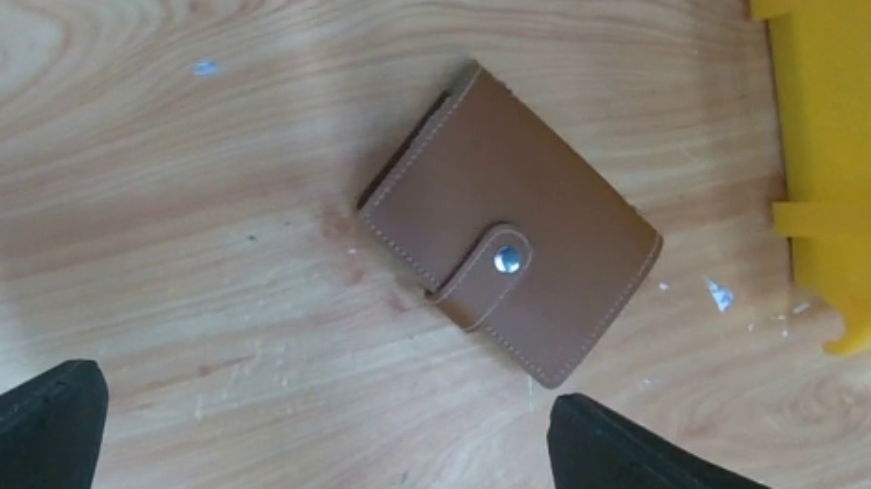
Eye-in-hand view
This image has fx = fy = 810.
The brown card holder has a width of 105 millimetres.
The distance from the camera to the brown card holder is 291 millimetres.
